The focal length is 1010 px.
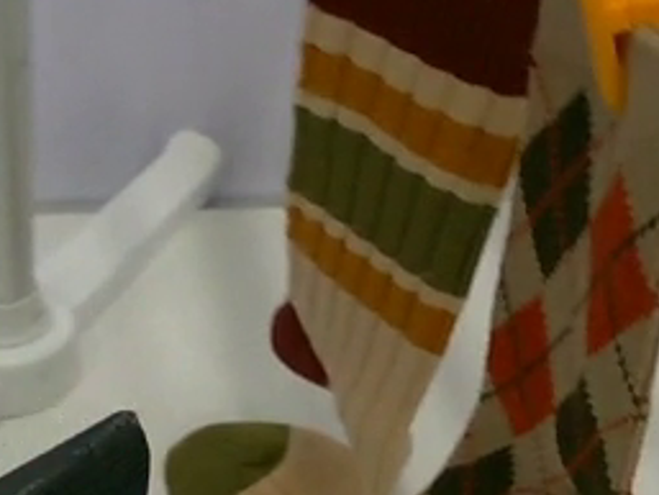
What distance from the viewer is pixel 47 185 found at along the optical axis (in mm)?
573

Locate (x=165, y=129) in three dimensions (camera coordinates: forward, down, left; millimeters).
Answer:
(570, -63, 87)

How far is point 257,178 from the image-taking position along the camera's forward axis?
1.964 feet

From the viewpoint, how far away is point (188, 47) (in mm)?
546

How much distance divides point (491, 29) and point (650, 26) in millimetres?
55

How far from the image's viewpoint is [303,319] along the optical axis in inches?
14.04

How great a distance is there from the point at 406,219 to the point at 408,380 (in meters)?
0.055

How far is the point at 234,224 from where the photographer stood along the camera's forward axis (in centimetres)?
55.9

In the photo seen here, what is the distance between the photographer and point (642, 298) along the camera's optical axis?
0.750 ft

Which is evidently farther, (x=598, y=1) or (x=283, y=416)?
(x=283, y=416)

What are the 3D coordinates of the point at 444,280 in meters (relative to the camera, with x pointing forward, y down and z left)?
(0.292, 0.010, -0.034)

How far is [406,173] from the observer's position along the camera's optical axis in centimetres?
28.7

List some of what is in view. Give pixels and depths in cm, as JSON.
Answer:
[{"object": "orange clip", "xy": [647, 6], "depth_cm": 20.9}]

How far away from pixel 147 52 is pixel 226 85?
45mm

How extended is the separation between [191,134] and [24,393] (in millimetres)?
199

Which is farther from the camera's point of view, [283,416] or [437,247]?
[283,416]

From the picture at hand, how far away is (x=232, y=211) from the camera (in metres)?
0.568

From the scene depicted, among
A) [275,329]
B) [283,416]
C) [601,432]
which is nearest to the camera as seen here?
[601,432]
